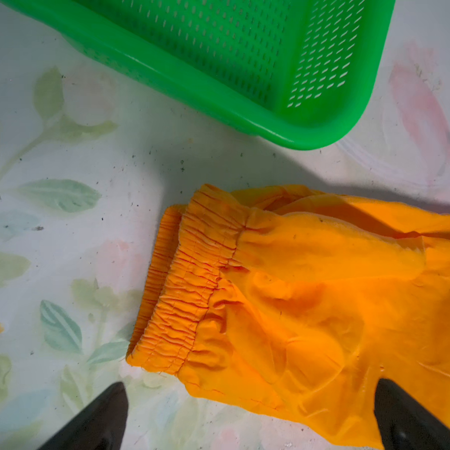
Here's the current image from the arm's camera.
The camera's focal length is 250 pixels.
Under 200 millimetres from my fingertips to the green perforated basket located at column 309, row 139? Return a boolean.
True

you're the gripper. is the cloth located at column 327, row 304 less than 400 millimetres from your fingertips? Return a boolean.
True

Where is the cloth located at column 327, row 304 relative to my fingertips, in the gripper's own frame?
Right 85 millimetres, down 85 millimetres and forward 150 millimetres

